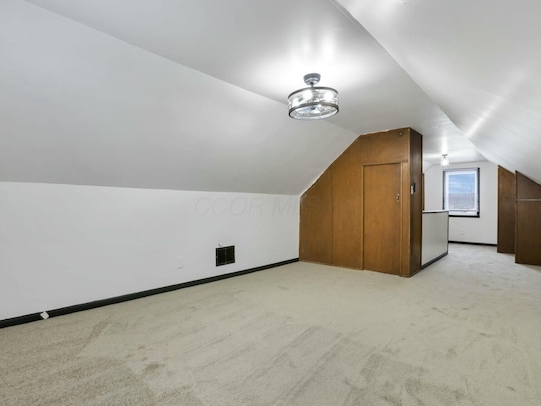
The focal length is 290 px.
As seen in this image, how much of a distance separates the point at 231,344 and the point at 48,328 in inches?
64.9

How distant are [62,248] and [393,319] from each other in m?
3.28

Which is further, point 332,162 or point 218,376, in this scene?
point 332,162

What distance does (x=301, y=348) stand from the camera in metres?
2.22

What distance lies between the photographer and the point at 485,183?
307 inches

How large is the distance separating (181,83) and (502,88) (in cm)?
227

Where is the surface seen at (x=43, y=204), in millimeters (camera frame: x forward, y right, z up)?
(2693, -2169, -15)

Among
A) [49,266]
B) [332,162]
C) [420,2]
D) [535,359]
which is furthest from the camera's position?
[332,162]

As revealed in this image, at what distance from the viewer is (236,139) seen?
11.7 ft

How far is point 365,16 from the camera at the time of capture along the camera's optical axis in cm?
152

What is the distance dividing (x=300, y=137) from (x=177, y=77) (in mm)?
2117

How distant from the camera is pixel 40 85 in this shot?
202 centimetres

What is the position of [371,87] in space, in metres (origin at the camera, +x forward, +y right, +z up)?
(2.93, 0.98, 1.13)

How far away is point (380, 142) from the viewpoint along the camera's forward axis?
4.71 meters

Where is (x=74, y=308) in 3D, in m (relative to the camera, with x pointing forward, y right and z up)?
(2.84, -1.97, -1.06)

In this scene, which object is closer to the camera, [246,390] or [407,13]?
[407,13]

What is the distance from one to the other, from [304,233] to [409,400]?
13.2 feet

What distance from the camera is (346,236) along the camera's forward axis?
16.6 ft

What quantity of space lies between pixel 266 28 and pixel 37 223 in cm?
264

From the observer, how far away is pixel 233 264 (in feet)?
14.7

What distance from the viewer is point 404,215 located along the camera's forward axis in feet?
14.7

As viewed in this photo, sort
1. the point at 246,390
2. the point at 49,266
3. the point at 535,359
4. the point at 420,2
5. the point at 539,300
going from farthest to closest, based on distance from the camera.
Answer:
the point at 539,300, the point at 49,266, the point at 535,359, the point at 246,390, the point at 420,2

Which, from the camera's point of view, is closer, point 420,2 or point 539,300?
point 420,2
